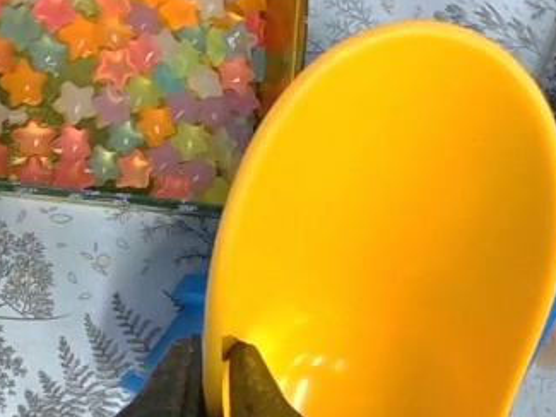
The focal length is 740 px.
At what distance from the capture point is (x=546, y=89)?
0.562 m

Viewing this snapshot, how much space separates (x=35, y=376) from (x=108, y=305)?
0.178 feet

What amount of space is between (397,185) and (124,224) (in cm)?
27.7

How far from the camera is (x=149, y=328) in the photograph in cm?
40.6

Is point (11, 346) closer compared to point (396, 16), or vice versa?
point (11, 346)

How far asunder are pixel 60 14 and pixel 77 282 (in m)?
0.140

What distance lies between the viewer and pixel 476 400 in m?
0.156

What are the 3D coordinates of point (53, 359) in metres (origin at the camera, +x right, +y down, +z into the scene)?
(-0.119, 0.080, 0.377)

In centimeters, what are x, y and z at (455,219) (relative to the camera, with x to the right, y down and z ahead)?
(3.6, 0.3, 15.2)

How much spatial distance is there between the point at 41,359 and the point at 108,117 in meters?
0.133

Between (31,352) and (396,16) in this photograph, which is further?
(396,16)

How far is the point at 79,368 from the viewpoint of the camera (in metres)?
0.384

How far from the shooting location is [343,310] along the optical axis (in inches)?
6.37

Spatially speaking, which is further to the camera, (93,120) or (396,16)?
(396,16)

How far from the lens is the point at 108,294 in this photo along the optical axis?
395 mm

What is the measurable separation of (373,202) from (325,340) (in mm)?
35

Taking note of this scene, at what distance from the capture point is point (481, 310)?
15.6cm

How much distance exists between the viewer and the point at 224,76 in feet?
1.396

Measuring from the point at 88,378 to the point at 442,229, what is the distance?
283 millimetres

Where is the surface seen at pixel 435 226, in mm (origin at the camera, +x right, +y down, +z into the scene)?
(32, 4, 154)

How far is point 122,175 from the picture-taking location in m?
0.394
